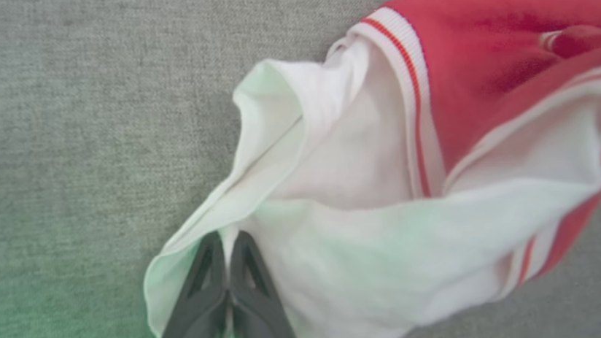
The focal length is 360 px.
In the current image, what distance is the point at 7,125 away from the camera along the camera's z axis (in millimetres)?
95

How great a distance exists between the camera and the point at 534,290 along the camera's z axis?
0.491ft

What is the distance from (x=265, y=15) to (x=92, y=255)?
0.106 meters

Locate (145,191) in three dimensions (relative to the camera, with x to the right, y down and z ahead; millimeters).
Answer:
(-47, 7, 104)

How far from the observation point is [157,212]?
0.104m

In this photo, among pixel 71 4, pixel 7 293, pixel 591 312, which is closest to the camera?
pixel 7 293

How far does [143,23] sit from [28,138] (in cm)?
5.6

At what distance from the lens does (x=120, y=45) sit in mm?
116

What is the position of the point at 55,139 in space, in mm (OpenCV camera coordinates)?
(-74, -9, 99)

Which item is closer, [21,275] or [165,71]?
[21,275]

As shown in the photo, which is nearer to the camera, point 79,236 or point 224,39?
point 79,236

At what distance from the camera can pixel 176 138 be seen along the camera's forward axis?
0.367 feet

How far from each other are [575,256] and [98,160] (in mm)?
186

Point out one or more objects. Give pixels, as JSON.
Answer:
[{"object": "white sleeve", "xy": [351, 251]}]

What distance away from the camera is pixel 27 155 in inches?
3.72

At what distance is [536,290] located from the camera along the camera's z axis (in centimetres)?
15.0

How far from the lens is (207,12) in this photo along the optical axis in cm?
13.2

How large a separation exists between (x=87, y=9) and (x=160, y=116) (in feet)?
0.161
